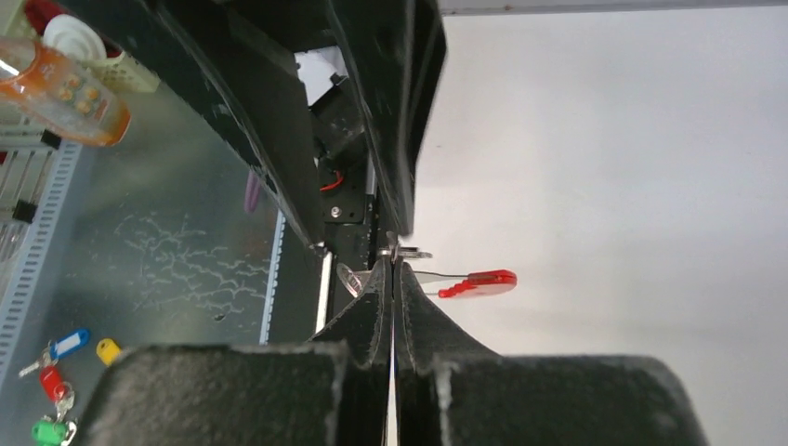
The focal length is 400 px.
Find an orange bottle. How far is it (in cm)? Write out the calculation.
Pixel: (65, 88)
Opposite edges: (40, 123), (76, 62)
Apparent span = √((76 - 40)² + (123 - 62)²) = 71 px
Real span ≈ 9.5 cm
Depth = focal length × real span / apparent span = 400 × 9.5 / 71 = 53.5 cm
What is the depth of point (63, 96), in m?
0.504
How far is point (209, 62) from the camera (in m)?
0.107
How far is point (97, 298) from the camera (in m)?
0.531
